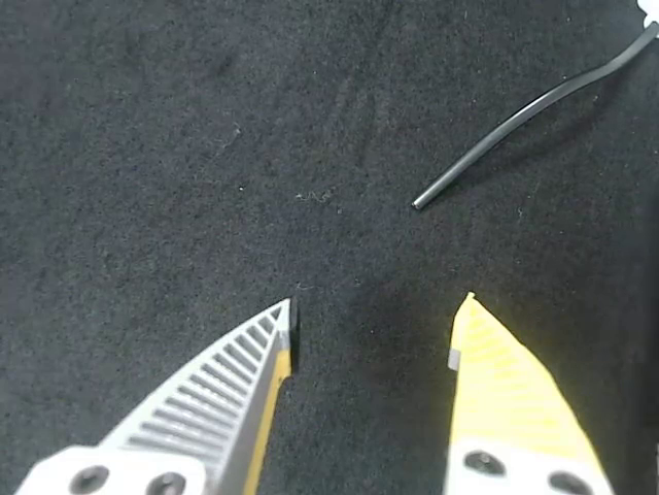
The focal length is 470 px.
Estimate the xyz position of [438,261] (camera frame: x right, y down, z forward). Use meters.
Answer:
(0.047, 0.007, 0.183)

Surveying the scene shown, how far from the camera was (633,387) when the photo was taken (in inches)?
7.09

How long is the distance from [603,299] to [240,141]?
155 millimetres

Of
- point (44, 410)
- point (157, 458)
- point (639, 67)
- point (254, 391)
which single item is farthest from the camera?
point (639, 67)

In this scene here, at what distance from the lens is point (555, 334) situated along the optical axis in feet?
0.595

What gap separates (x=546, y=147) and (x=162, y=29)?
0.162m

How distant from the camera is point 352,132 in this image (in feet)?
0.617

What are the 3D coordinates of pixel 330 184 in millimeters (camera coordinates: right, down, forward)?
(5, -23, 185)

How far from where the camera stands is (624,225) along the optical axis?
7.36 inches

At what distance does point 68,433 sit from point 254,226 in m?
0.102

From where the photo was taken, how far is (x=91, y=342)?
17.6cm

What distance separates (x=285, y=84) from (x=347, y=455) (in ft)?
0.477

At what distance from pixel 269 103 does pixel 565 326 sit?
0.145m

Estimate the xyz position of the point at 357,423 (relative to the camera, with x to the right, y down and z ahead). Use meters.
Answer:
(0.015, 0.067, 0.175)

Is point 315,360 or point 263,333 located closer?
point 263,333

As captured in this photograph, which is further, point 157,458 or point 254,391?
point 254,391

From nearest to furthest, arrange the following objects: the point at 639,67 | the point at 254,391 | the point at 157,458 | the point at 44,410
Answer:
the point at 157,458, the point at 254,391, the point at 44,410, the point at 639,67

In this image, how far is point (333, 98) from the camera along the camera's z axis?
0.189 meters

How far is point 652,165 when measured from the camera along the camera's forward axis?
0.190m

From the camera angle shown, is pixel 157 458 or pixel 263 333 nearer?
pixel 157 458

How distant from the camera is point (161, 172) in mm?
184

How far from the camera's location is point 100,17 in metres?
0.190

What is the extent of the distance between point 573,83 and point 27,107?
208mm
